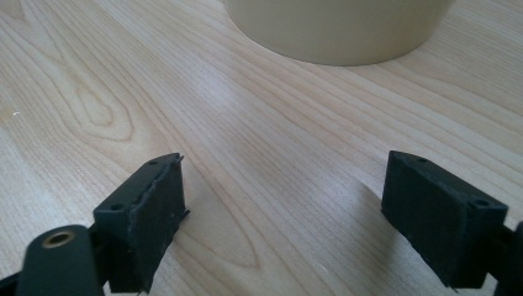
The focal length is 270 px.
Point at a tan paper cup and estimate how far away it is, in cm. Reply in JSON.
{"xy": [331, 32], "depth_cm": 12.2}
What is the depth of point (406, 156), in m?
0.083
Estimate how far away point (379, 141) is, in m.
0.117
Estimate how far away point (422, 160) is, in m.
0.079
